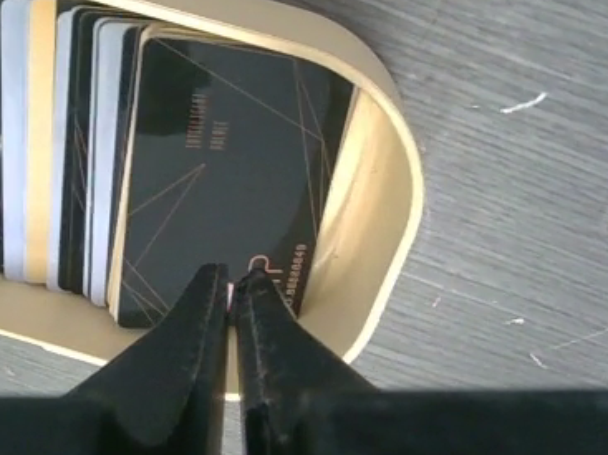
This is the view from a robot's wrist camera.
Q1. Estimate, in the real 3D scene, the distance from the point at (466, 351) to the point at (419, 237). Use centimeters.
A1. The estimated distance from the point at (419, 237) to the point at (466, 351) is 4.6 cm.

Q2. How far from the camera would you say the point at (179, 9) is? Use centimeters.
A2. From the viewpoint of this photo, the point at (179, 9) is 15.0 cm away.

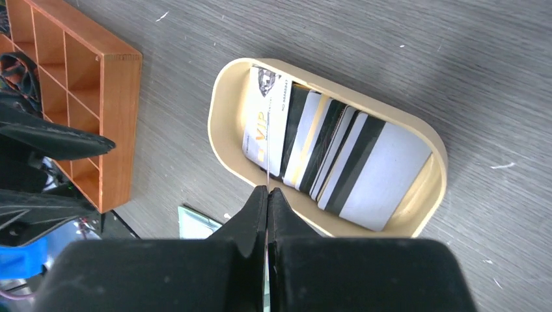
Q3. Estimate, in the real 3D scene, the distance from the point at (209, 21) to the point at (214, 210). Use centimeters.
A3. The estimated distance from the point at (214, 210) to the point at (209, 21) is 21.7 cm.

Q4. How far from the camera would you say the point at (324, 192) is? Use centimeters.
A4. From the viewpoint of this photo, the point at (324, 192) is 22.5 cm away.

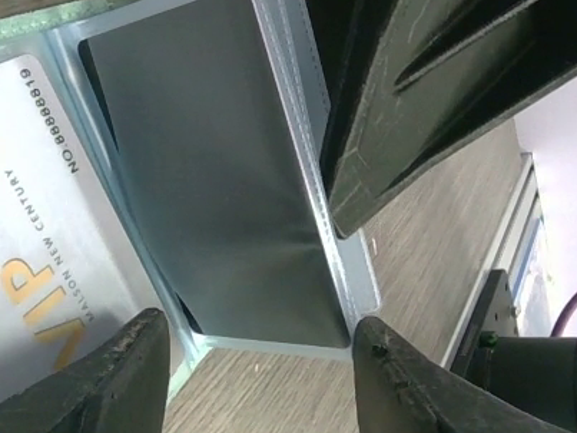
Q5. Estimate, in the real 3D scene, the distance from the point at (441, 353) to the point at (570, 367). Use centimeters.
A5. The estimated distance from the point at (570, 367) to the point at (441, 353) is 7.4 cm.

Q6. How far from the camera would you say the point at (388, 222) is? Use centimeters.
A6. From the viewpoint of this photo, the point at (388, 222) is 31.7 cm away.

